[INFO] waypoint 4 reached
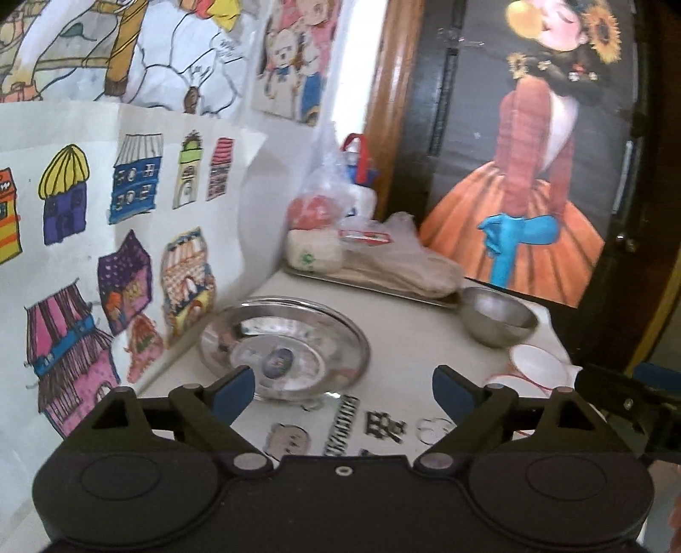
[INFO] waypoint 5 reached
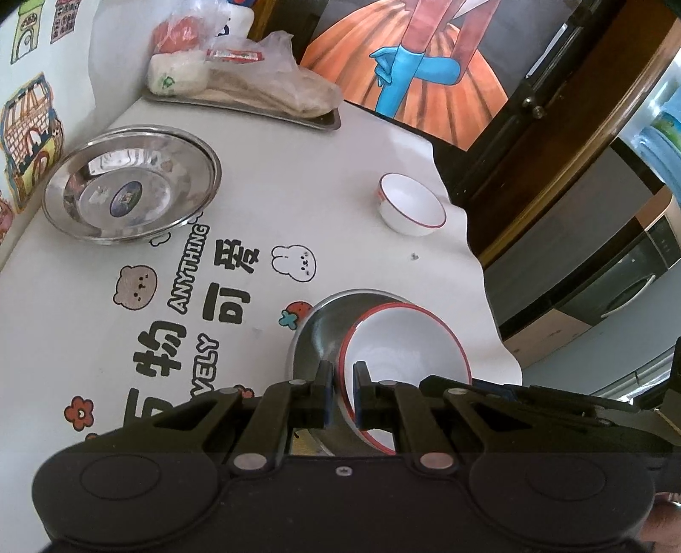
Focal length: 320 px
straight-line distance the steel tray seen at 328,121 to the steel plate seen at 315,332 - 15 inches
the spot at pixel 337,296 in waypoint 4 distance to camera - 18 inches
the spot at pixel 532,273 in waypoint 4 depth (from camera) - 34 inches
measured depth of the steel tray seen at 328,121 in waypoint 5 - 17 inches
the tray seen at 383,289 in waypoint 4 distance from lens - 19 inches
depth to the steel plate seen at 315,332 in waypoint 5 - 7 inches
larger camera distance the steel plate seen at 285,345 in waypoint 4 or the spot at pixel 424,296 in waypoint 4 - the spot at pixel 424,296 in waypoint 4
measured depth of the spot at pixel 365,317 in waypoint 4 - 17 inches
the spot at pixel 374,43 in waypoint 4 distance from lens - 20 inches
